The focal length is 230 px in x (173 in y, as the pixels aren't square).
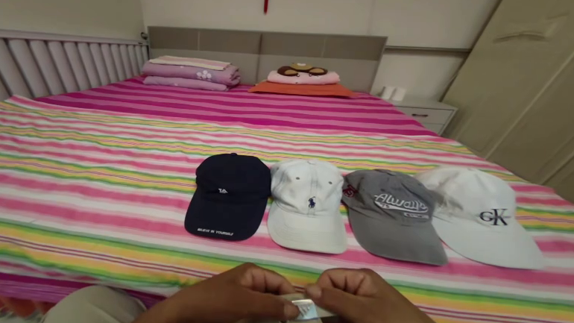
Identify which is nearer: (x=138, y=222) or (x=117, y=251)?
(x=117, y=251)

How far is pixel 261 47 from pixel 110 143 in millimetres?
1708

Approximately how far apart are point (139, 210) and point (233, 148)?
14.92 inches

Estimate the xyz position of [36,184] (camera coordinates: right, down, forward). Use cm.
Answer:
(-57.3, 7.4, 46.1)

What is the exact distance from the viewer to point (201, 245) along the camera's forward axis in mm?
416

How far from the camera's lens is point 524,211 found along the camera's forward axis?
0.658 m

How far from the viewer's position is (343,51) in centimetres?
193.7

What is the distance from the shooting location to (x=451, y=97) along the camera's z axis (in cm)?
221.1

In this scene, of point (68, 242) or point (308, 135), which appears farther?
point (308, 135)

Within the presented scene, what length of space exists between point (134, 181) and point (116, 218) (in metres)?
0.141

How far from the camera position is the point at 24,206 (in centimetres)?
40.8

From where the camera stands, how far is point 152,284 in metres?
0.380

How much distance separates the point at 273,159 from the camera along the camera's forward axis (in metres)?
0.708

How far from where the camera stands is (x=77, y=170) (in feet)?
1.763

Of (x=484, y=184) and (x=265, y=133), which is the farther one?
(x=265, y=133)

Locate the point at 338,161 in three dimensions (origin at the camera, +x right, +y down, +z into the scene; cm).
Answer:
(15.1, -0.4, 75.9)

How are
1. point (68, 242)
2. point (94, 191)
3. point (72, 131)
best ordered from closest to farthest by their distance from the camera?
point (68, 242) → point (94, 191) → point (72, 131)

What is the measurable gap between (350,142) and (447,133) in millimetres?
1877

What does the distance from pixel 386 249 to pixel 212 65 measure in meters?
1.742

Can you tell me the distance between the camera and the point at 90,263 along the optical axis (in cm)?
37.5

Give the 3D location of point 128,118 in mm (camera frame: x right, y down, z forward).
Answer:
(-665, -237, 877)

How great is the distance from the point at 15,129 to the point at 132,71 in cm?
137.8

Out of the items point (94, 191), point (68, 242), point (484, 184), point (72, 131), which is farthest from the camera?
point (72, 131)
